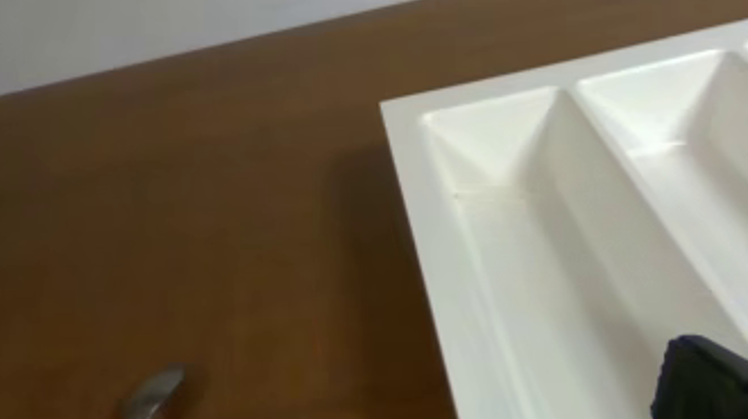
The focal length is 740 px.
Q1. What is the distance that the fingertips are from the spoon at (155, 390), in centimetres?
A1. Around 24.7 cm

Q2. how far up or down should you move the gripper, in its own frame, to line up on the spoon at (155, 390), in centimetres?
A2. 17.2 cm down

